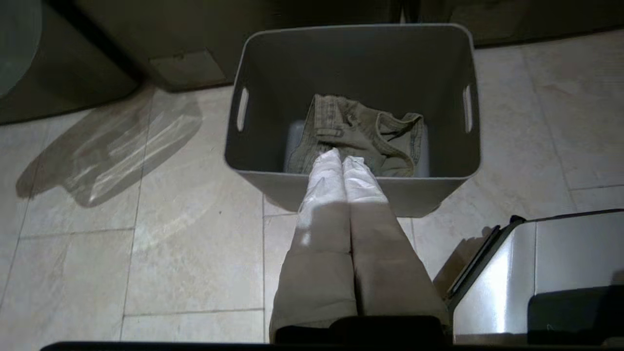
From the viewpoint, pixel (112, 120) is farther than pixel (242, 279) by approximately 19.6 centimeters.
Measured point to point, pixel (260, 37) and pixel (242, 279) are 49.7 centimeters apart.
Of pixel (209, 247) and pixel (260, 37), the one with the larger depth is pixel (209, 247).
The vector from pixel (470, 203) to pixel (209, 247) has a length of 59.1 centimeters.
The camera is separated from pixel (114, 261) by 75.7 centimeters.
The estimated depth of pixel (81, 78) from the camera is 80.1 centimeters.
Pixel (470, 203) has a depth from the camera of 67.9 centimeters.
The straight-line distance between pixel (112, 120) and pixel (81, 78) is 13.2 centimeters.
